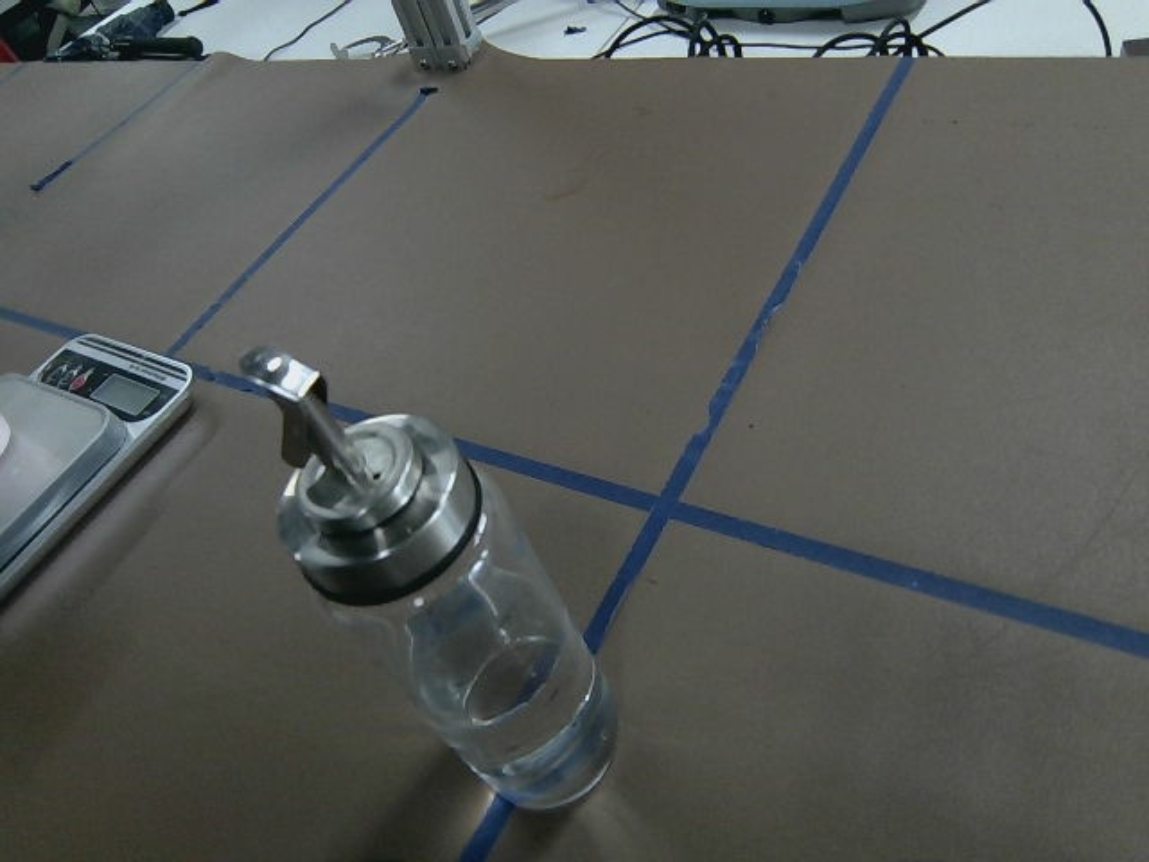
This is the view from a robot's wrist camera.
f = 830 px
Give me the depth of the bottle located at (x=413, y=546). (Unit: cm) approximately 20.6 centimeters
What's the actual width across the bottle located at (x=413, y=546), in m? approximately 0.055 meters
